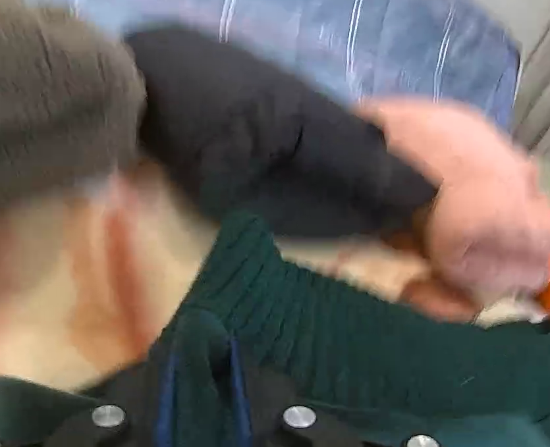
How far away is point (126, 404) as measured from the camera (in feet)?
0.260

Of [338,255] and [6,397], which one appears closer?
[6,397]

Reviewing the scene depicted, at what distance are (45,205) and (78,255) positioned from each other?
0.044 meters

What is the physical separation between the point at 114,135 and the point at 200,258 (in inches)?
3.85

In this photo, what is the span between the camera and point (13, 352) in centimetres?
15.5

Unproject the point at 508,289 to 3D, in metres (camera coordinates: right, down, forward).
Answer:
(0.268, 0.070, 0.400)

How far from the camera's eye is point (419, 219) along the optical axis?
0.369m

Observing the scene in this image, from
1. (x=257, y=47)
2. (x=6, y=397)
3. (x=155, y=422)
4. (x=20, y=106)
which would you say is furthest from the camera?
(x=257, y=47)

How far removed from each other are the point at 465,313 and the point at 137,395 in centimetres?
36.4

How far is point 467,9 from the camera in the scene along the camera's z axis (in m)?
1.064

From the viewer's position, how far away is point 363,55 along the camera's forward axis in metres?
0.960

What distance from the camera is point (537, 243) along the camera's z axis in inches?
15.07

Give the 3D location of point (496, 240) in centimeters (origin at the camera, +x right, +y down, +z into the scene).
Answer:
(22.1, 1.5, 35.7)

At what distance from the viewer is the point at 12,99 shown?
0.525 feet

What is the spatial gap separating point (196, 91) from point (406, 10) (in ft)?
3.224

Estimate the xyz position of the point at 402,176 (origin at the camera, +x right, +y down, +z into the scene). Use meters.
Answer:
(0.113, -0.041, 0.343)

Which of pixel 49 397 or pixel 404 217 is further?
pixel 404 217

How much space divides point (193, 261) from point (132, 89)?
12.1 cm

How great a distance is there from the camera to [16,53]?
14.4cm

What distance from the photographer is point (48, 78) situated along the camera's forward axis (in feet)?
0.539

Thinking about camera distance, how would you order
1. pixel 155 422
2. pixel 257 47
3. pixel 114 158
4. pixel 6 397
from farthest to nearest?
pixel 257 47 → pixel 114 158 → pixel 6 397 → pixel 155 422

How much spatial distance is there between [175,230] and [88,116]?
0.297 feet

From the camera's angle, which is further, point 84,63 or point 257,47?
point 257,47
